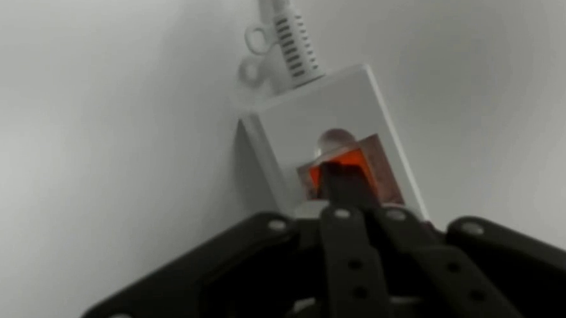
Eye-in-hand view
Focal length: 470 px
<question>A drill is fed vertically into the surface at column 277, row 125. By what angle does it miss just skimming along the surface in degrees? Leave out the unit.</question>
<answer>84</answer>
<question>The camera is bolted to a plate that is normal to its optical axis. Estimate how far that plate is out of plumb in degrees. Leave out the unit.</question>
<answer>79</answer>
